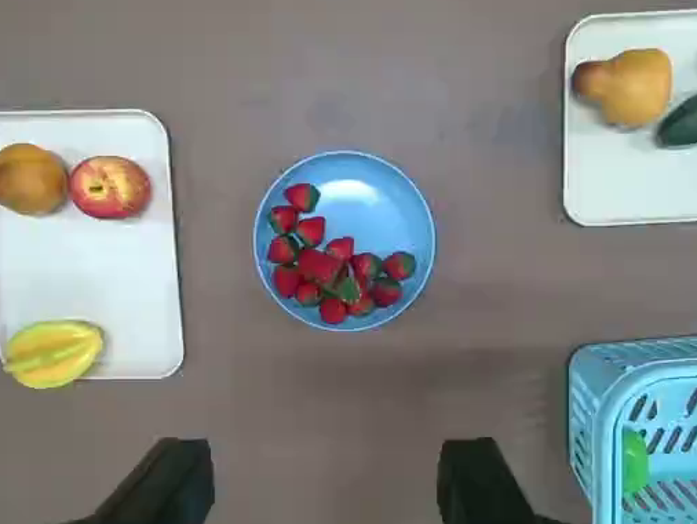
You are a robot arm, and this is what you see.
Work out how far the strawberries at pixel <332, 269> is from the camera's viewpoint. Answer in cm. Around 56.3 cm.
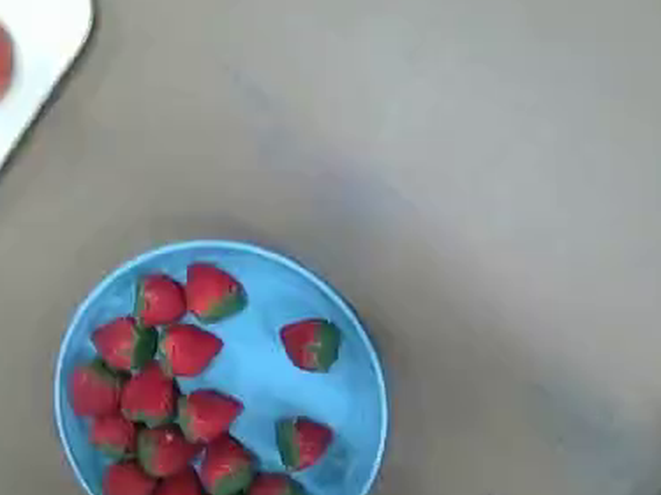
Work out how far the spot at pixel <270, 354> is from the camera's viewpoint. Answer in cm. Around 40.5 cm.
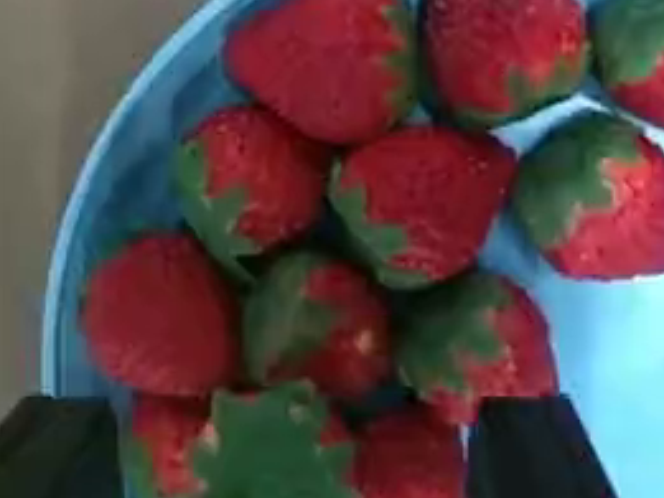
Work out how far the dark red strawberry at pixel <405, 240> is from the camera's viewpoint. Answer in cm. Around 18.4 cm.
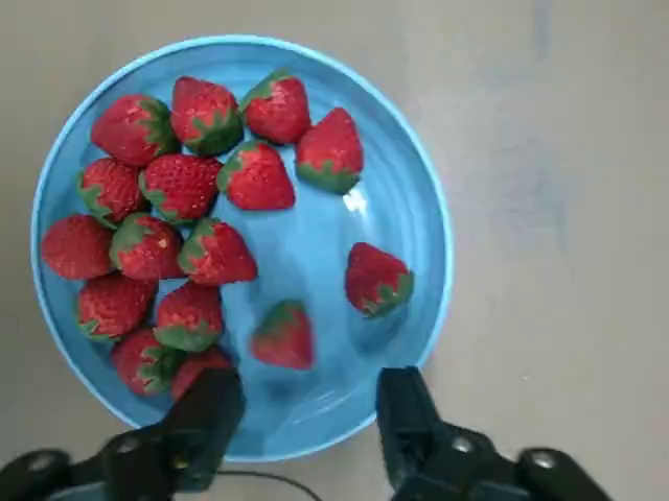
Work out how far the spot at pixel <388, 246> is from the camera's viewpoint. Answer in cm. Around 20.0 cm.
